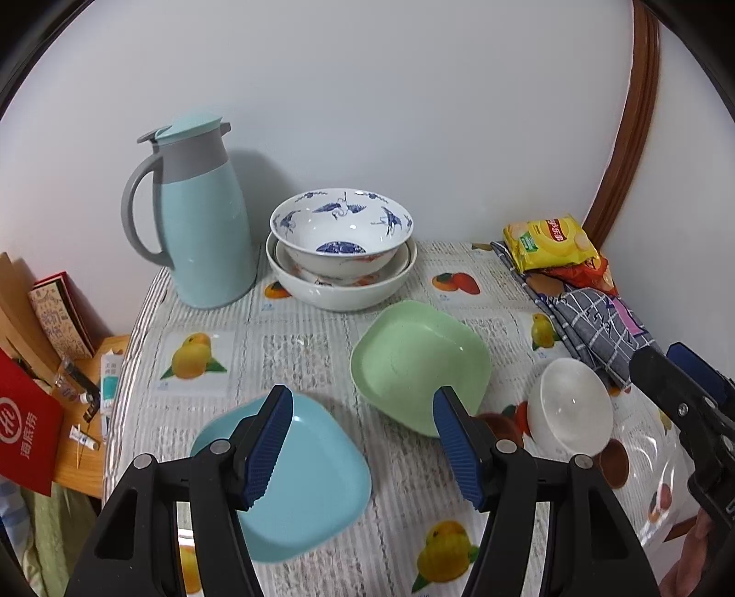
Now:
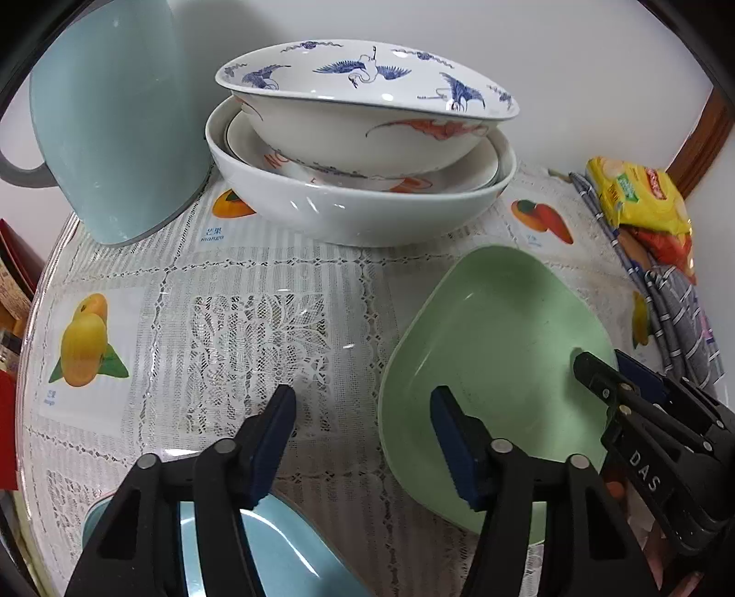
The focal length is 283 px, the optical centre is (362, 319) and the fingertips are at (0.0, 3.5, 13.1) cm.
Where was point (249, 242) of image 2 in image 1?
[288, 310]
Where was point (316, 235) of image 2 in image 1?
[321, 307]
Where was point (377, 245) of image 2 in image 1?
[350, 310]
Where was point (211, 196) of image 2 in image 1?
[262, 286]
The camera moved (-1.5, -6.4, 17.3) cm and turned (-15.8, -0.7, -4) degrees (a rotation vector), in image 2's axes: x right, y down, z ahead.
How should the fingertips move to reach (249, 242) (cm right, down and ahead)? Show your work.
Match in image 1: (288, 310)
Lens distortion: too large to triangulate
Depth ≈ 16.1 cm
Right of the camera ≈ -7.0 cm
Down from the camera ≈ -4.8 cm
From the fingertips = (right, down, depth) - fingertips = (-7.0, -4.8, 16.1) - (0.0, 3.5, 13.1) = (-7.0, -8.3, 3.0) cm
Would the fingertips close on that exact spot? no
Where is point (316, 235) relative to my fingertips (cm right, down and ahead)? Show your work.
Match in image 1: (321, 307)
Lens distortion: too large to triangulate
Depth ≈ 13.7 cm
Right of the camera ≈ -2.3 cm
Down from the camera ≈ -4.2 cm
From the fingertips = (right, down, depth) - fingertips = (-2.3, -4.2, 13.7) - (0.0, 3.5, 13.1) = (-2.3, -7.7, 0.6) cm
Would the fingertips close on that exact spot? no
